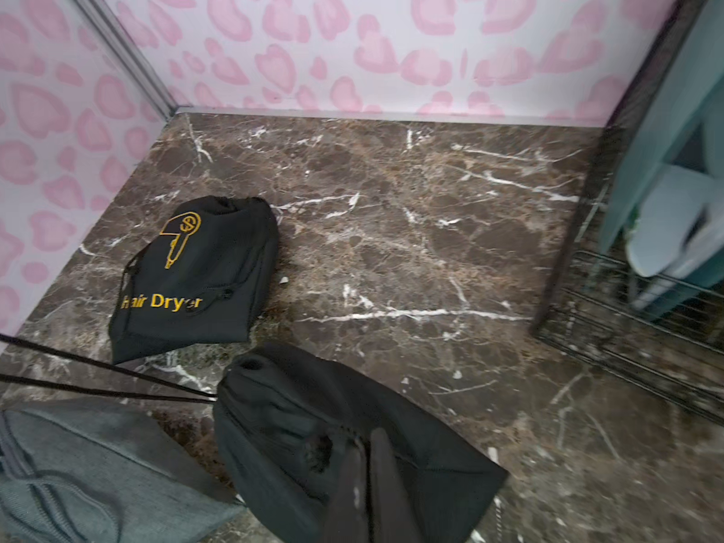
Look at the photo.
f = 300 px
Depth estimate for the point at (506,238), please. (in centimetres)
Roughly 36.1cm
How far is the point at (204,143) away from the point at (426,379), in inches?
Roughly 21.0in
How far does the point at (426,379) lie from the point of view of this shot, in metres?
Roughly 0.308m
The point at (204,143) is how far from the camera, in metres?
Roughly 0.552m
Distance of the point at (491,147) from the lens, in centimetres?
Roughly 42.8cm
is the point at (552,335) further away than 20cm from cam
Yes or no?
Yes
